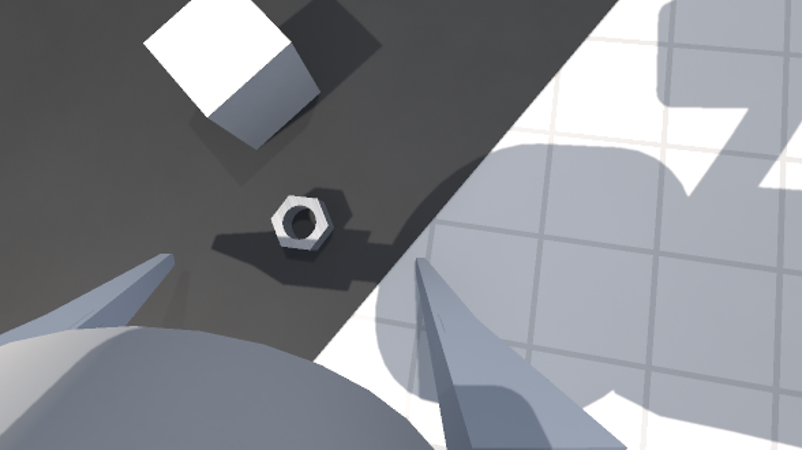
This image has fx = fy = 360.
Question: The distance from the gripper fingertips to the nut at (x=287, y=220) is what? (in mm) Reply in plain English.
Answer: roughly 16 millimeters

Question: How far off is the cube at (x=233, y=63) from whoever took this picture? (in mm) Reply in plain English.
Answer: Around 117 millimeters.

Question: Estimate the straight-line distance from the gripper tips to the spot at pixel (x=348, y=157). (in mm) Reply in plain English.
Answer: About 46 millimeters straight-line.

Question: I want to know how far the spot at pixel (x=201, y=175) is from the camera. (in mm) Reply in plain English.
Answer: Roughly 152 millimeters.

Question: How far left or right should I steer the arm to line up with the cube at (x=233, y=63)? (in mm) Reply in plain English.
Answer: It comes to 15 millimeters to the left.

